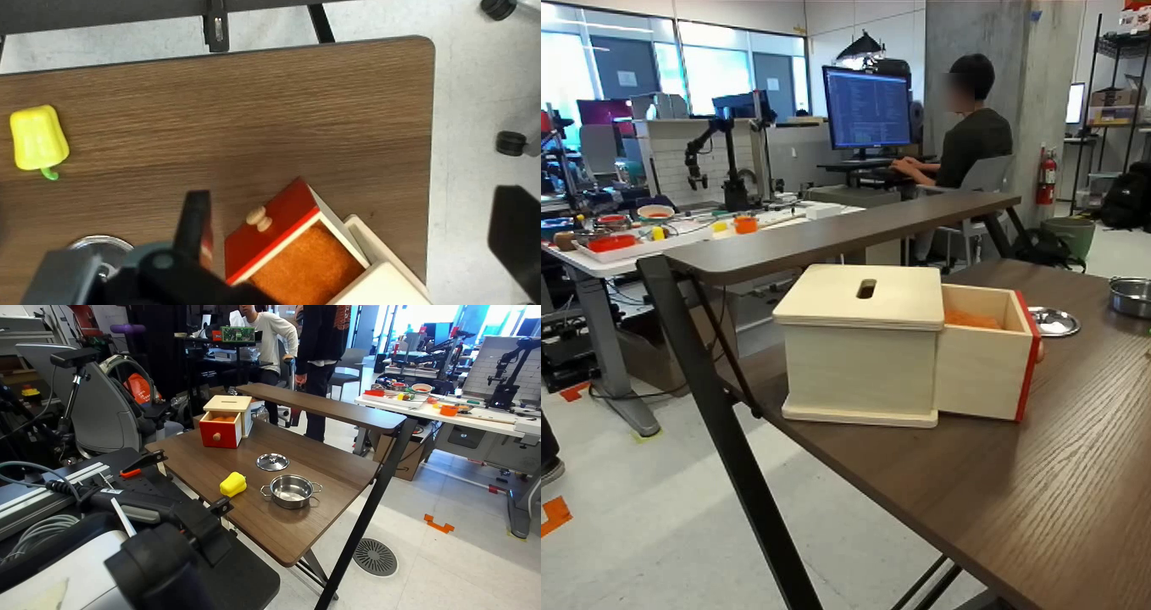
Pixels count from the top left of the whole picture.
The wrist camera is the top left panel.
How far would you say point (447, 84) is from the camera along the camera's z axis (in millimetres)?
1383

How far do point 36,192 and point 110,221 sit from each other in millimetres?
81

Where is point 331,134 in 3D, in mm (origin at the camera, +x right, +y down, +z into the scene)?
(65, -19, 553)

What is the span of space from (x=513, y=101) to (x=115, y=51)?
3.464ft

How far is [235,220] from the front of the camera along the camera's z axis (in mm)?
571

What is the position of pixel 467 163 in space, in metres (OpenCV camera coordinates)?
(0.561, 0.031, 1.467)

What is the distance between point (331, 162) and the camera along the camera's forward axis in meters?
0.563

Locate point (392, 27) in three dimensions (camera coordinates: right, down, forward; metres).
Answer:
(0.309, -0.319, 1.312)

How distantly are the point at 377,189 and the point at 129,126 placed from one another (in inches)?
10.97

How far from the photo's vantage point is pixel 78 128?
52.1 cm

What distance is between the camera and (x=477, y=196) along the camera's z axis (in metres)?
1.505

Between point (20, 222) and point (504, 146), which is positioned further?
point (504, 146)

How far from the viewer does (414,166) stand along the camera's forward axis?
576 millimetres

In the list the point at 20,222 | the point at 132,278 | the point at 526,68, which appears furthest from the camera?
the point at 526,68

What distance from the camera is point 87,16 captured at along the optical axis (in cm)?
48.8

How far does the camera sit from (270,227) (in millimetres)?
507

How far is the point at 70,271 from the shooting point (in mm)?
106

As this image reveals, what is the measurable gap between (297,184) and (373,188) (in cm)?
9.3

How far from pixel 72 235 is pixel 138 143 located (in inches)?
5.06

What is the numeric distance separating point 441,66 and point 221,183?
0.988m

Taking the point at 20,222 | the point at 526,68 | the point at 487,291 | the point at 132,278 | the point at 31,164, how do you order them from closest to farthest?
the point at 132,278 → the point at 31,164 → the point at 20,222 → the point at 526,68 → the point at 487,291

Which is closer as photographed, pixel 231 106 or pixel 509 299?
pixel 231 106

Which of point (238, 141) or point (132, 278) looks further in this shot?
point (238, 141)
